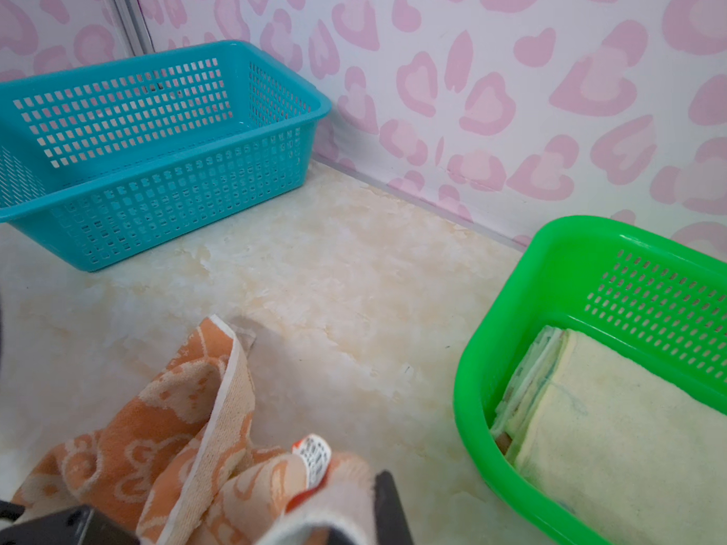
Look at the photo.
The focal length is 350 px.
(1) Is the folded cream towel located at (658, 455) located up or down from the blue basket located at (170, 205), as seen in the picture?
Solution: down
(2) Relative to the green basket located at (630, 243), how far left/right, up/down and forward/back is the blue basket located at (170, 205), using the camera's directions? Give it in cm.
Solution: left 44.2 centimeters, then up 4.5 centimeters, then forward 6.1 centimeters
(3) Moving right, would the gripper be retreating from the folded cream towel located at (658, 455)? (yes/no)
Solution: no
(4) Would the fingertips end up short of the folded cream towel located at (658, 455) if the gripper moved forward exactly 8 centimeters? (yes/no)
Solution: yes
